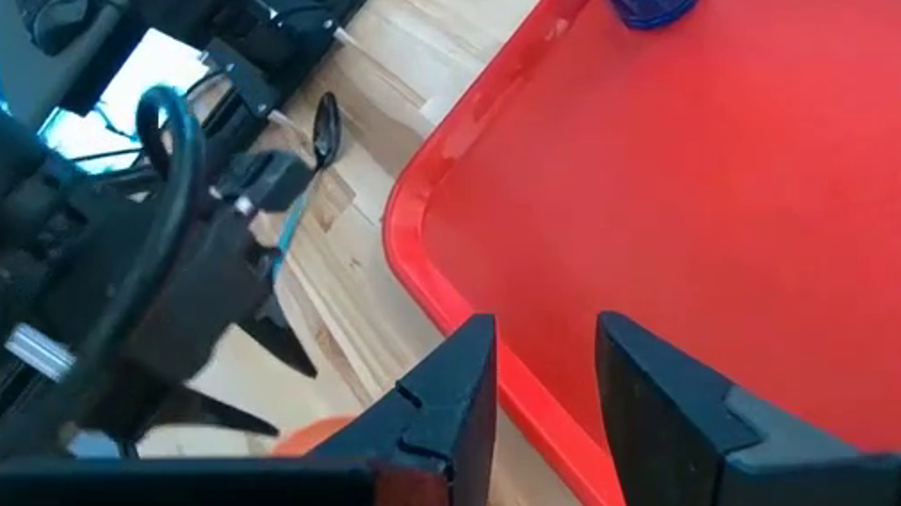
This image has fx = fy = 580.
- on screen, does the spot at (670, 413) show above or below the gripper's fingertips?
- below
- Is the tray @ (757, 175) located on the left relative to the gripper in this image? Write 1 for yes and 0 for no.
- 0
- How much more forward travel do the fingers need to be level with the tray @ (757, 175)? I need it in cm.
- 22.5 cm
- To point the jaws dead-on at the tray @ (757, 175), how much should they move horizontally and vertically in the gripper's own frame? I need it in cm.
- 13.8 cm right and 2.7 cm down
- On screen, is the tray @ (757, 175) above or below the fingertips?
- above
